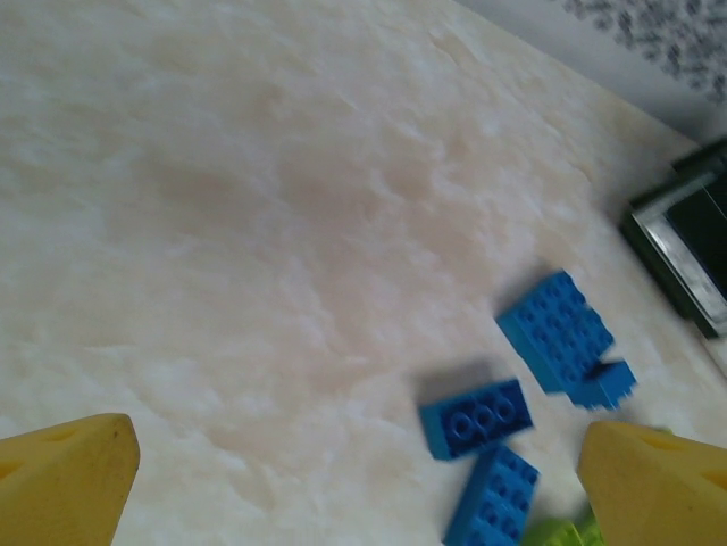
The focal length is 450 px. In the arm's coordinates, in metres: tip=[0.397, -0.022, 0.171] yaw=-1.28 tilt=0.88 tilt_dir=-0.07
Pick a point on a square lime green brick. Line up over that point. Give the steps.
Square lime green brick: pixel (553, 528)
Spot straight below the gripper: (238, 439)
Gap right in the picture ≈ 0.184 m
Gap up in the picture ≈ -0.048 m
Picture right, in the arm's axes = (cos(yaw), sin(yaw)) = (cos(-1.28), sin(-1.28)) = (0.287, -0.958)
Picture up, in the arm's axes = (-sin(yaw), cos(yaw)) = (0.958, 0.287)
Move = gap right × picture right + gap up × picture up = 0.184 × (0.287, -0.958) + (-0.048) × (0.958, 0.287) = (0.007, -0.190) m
Target = tip + move = (0.397, -0.022) + (0.007, -0.190) = (0.404, -0.212) m
Length of the move = √(0.007² + (-0.190)²) = 0.190 m
Already lined up (within 0.02 m)? 0.190 ≥ 0.02, so no
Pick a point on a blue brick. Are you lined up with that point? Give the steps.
Blue brick: pixel (466, 423)
Spot straight below the gripper: (238, 439)
Gap right in the picture ≈ 0.125 m
Gap up in the picture ≈ 0.011 m
Picture right, in the arm's axes = (cos(yaw), sin(yaw)) = (cos(-1.28), sin(-1.28)) = (0.287, -0.958)
Picture up, in the arm's axes = (-sin(yaw), cos(yaw)) = (0.958, 0.287)
Move = gap right × picture right + gap up × picture up = 0.125 × (0.287, -0.958) + 0.011 × (0.958, 0.287) = (0.046, -0.117) m
Target = tip + move = (0.397, -0.022) + (0.046, -0.117) = (0.443, -0.139) m
Length of the move = √(0.046² + (-0.117)²) = 0.126 m
Lined up (within 0.02 m)? 0.126 ≥ 0.02, so no
